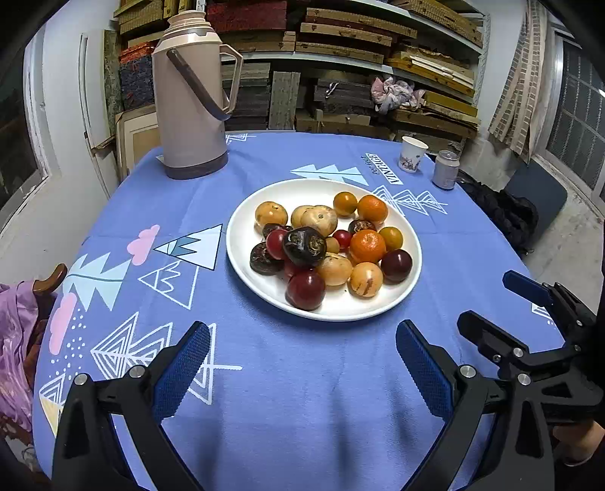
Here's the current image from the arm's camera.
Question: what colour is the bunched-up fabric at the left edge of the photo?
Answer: light purple

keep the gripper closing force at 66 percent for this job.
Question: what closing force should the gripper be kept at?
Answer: it should be kept at 66 percent.

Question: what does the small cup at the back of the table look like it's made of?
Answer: it looks like it's made of paper.

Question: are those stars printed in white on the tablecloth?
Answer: no, triangular tree shapes

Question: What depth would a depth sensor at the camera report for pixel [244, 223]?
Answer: 12.3 in

